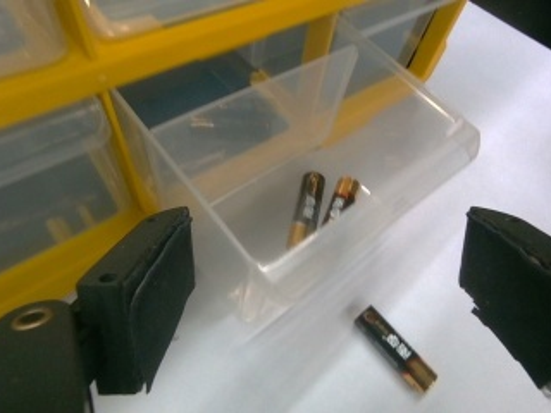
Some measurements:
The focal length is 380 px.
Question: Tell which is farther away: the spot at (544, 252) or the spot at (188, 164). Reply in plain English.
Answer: Measured from the camera, the farther of the spot at (544, 252) and the spot at (188, 164) is the spot at (188, 164).

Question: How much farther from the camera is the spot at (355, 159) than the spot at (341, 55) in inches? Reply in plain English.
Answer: The spot at (355, 159) is farther from the camera than the spot at (341, 55) by 3.7 inches.

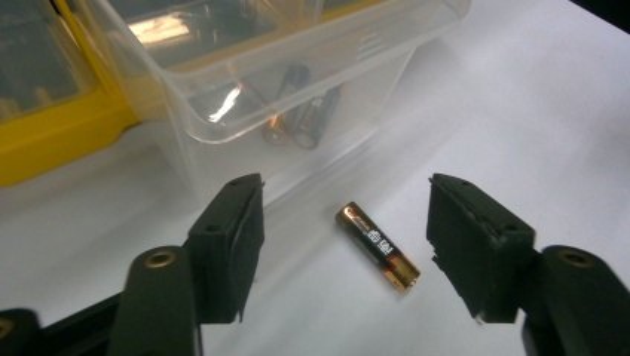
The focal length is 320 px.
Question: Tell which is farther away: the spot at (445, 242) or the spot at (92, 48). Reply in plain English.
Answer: Measured from the camera, the farther of the spot at (445, 242) and the spot at (92, 48) is the spot at (92, 48).

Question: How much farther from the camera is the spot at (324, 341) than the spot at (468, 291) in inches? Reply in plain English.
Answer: The spot at (324, 341) is farther from the camera than the spot at (468, 291) by 2.4 inches.

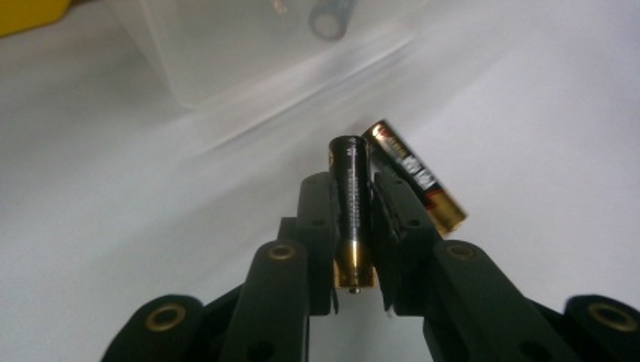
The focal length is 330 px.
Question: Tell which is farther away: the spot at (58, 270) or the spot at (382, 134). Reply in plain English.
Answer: Measured from the camera, the farther of the spot at (58, 270) and the spot at (382, 134) is the spot at (382, 134).

